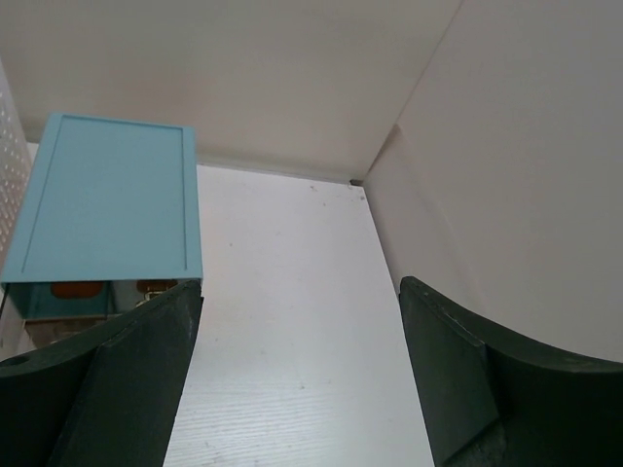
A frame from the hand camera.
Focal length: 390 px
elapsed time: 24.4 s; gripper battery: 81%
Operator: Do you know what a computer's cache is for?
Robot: A cache keeps recently or frequently used data close at hand so it can be fetched faster.
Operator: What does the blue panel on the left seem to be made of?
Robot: It looks like it's made of smooth plastic or painted board.
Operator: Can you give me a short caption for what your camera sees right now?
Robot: Two dark gripper fingers reach over a pale surface beside a light blue box-like object.
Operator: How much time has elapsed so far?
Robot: 24.4 seconds
Operator: Guess how far the point at (63,324) is from the lens.
Robot: 37.8 centimeters or so.
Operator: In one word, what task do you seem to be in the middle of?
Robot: Reaching
Operator: Where along the depth axis is the spot near (107,209), counting from the camera?
Robot: 38.4 centimeters, roughly.
Operator: In this picture, how far from the camera is the point at (409,161)?
Robot: 64.6 centimeters.
